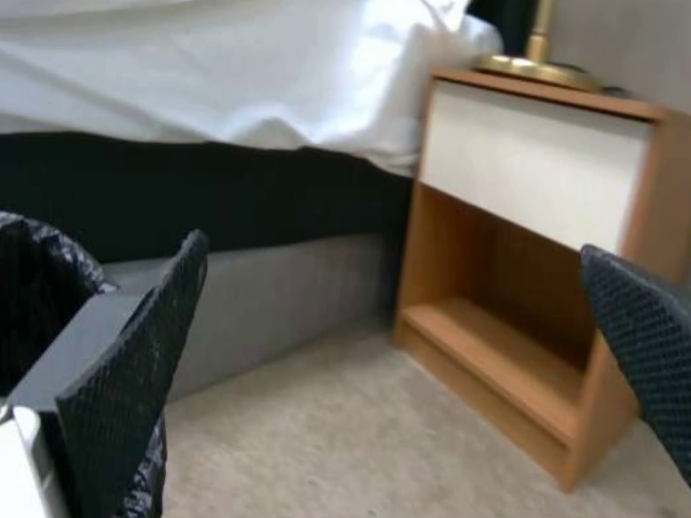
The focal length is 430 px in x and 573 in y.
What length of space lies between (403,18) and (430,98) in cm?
11.2

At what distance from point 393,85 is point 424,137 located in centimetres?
10.2

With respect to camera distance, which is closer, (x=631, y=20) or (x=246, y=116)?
(x=246, y=116)

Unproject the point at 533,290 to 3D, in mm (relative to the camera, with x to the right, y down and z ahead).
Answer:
(438, 54, 986)

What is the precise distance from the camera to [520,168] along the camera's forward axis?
64.6 cm

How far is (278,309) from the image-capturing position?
774 millimetres

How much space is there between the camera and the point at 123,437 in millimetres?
82

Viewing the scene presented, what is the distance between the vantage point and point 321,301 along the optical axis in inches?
33.60

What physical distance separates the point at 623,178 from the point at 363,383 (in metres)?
0.476

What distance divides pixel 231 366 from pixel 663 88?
1004 millimetres

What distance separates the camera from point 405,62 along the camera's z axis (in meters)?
0.717

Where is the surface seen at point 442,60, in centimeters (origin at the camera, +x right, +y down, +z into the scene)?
(17.6, -26.7, 77.3)

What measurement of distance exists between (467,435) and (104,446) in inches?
28.35

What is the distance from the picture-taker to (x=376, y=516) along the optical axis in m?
0.556

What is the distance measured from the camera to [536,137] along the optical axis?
0.622 metres

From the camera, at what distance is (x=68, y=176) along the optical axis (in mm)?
519

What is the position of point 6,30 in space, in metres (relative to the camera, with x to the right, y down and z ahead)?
(-0.332, -0.168, 0.437)

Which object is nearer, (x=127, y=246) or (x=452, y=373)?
(x=127, y=246)

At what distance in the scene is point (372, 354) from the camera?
0.867 meters

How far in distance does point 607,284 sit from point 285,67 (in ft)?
2.005
